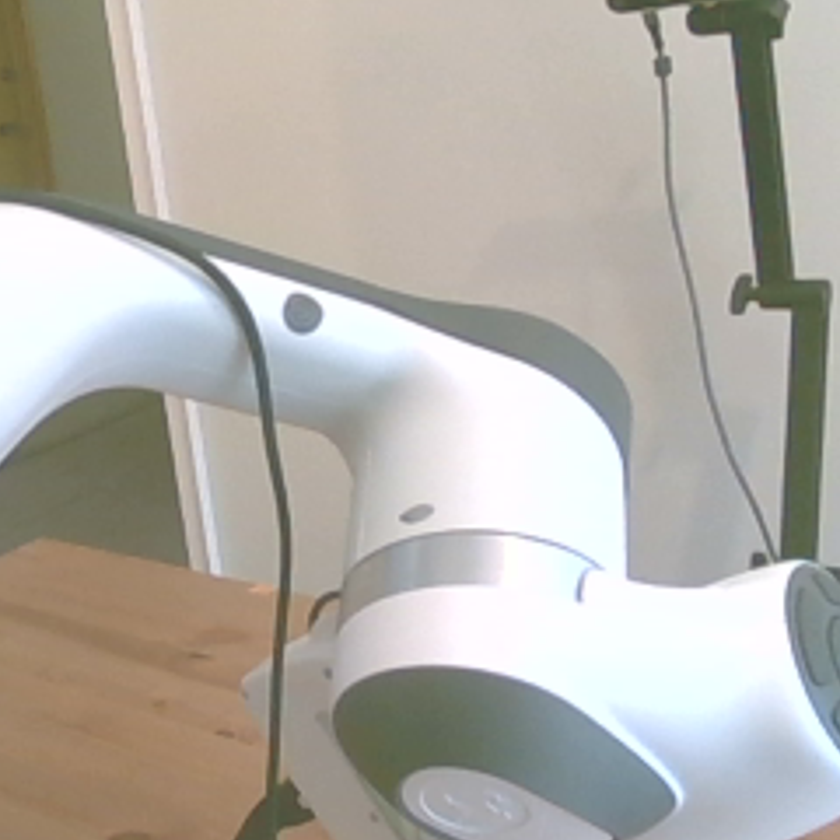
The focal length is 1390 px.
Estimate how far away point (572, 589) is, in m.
0.42
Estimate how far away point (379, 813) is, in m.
0.57
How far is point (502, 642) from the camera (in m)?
0.41
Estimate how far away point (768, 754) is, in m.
0.41
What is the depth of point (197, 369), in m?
0.47
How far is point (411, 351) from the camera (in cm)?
47.2
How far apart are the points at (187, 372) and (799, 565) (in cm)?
20.6
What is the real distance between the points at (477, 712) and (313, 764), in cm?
20.6
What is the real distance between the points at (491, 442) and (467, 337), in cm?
4.4
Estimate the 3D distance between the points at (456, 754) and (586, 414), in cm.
12.9
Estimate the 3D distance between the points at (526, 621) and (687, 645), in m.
0.05
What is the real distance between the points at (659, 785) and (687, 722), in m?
0.02
